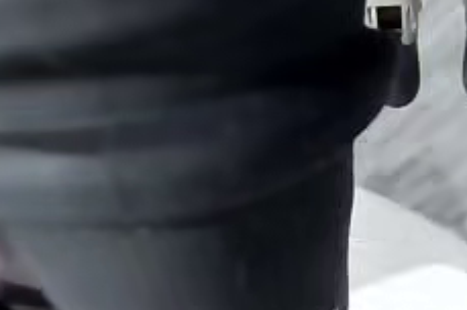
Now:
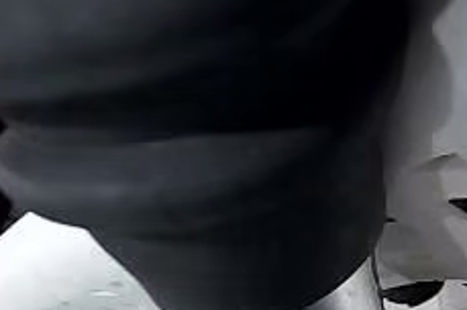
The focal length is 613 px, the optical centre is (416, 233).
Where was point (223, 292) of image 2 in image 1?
on the gripper
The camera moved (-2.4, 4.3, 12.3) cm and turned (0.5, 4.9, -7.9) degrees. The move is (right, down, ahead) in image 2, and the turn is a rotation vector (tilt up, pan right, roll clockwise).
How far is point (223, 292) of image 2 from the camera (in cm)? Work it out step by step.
Match in image 1: it moves with the camera, so can't triangulate
Estimated depth ≈ 7.0 cm
